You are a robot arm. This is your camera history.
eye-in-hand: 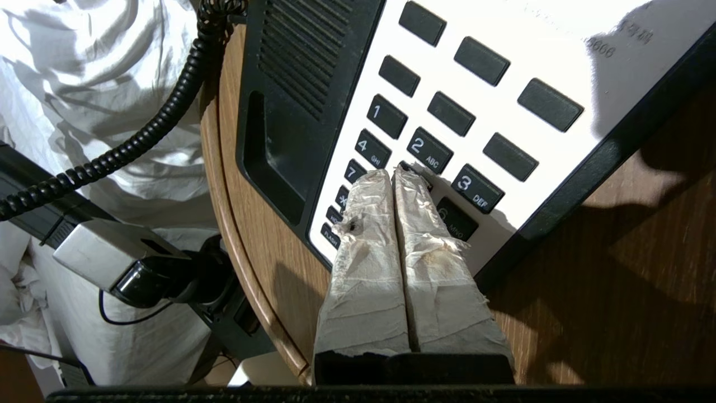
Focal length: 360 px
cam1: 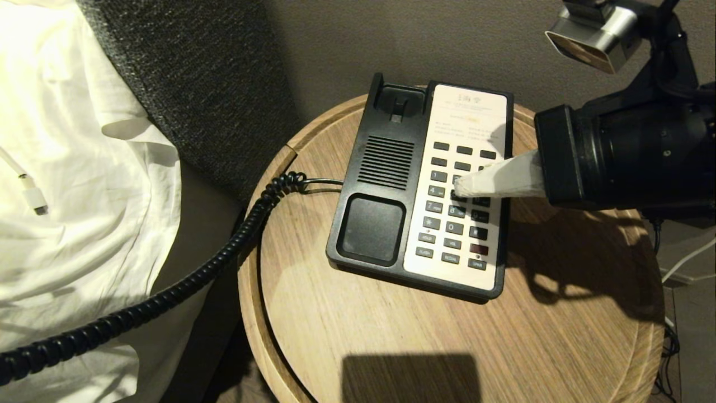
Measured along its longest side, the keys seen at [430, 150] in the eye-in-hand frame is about 0.015 m.
